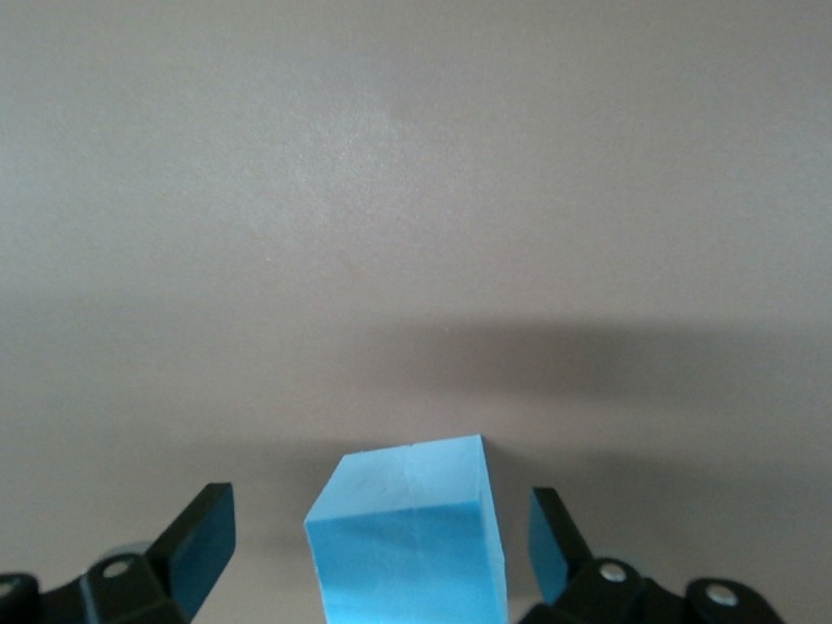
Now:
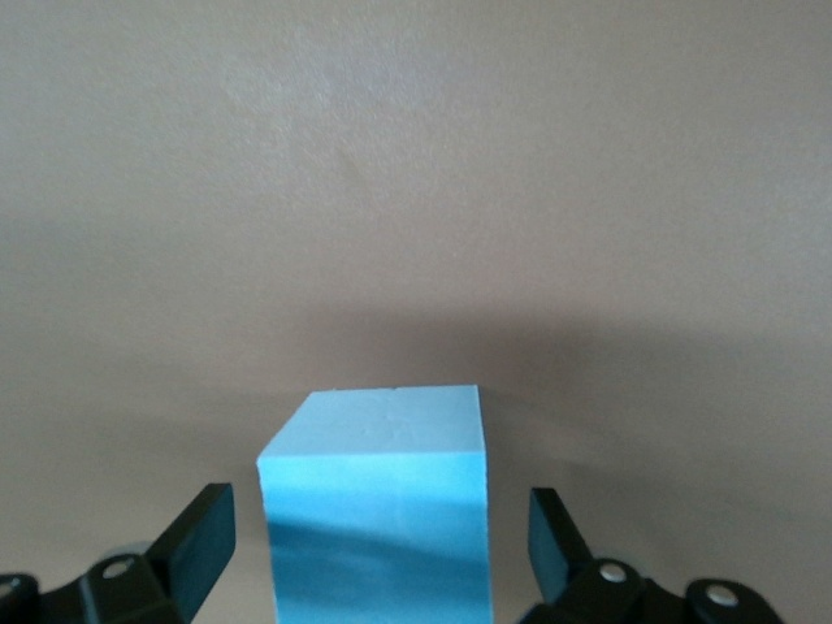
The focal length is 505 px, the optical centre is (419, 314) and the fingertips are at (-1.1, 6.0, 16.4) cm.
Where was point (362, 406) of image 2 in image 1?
[384, 464]
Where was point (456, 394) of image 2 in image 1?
[462, 446]
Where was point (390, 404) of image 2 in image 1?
[407, 461]
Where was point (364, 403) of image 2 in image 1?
[386, 461]
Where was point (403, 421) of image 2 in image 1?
[417, 476]
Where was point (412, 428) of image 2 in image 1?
[424, 482]
